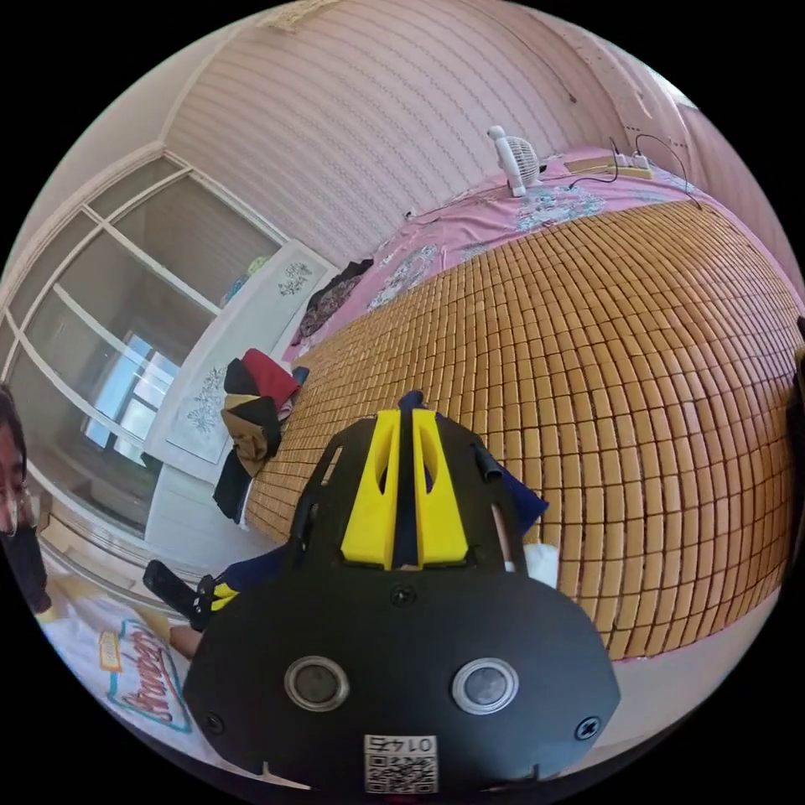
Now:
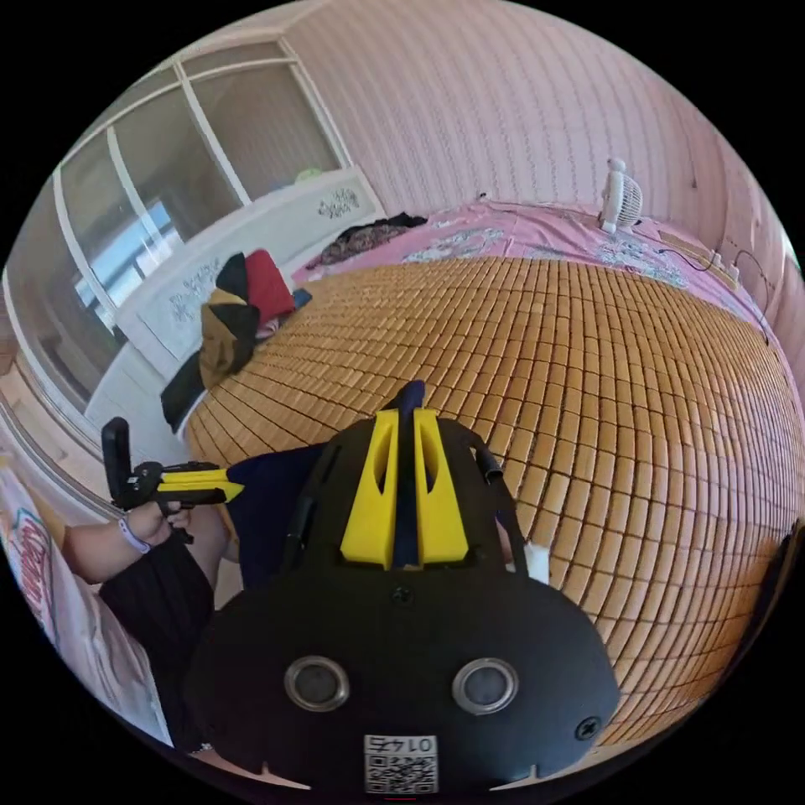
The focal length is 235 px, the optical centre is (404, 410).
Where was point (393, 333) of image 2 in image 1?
[383, 376]
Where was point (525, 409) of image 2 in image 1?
[491, 392]
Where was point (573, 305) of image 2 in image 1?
[507, 288]
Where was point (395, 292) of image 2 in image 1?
[372, 340]
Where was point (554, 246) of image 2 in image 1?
[479, 238]
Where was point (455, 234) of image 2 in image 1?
[400, 265]
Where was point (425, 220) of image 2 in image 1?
[372, 262]
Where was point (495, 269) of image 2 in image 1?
[439, 287]
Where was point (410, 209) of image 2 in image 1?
[355, 256]
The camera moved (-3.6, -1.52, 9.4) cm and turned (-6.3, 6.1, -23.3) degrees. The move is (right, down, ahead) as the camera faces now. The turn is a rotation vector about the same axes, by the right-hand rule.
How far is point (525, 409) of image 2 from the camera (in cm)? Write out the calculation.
In image 1: (491, 392)
Lens distortion: too large to triangulate
Estimated depth ≈ 24.5 cm
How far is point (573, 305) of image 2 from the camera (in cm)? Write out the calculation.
In image 1: (507, 288)
Lens distortion: too large to triangulate
Estimated depth ≈ 31.8 cm
